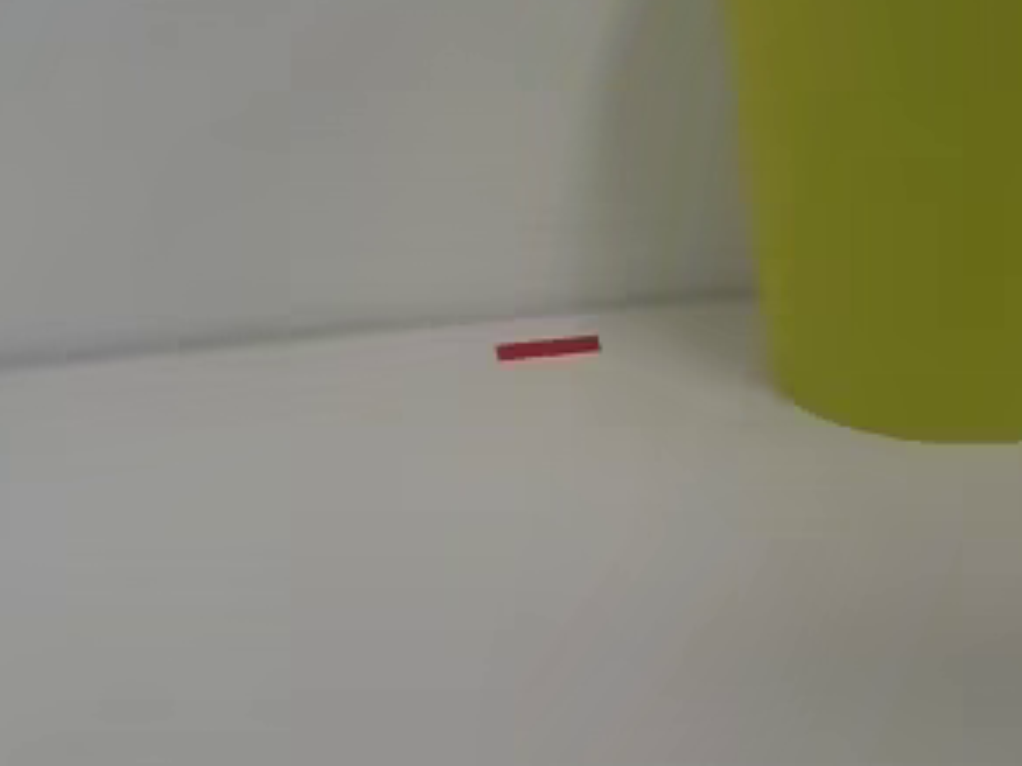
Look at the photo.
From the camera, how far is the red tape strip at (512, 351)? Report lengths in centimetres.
60.4 cm
